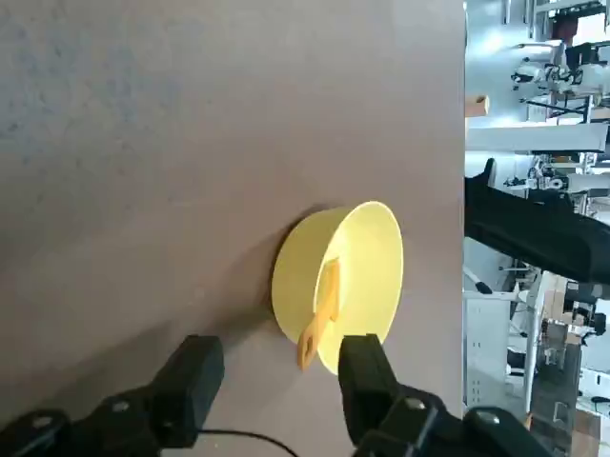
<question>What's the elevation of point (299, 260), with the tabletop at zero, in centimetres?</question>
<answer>Measured up from the tabletop, point (299, 260) is at 2.4 centimetres.</answer>
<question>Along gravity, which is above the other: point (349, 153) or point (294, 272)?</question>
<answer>The one that's higher is point (294, 272).</answer>
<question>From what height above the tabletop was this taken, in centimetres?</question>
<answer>The lens's height over the tabletop is 15.9 centimetres.</answer>
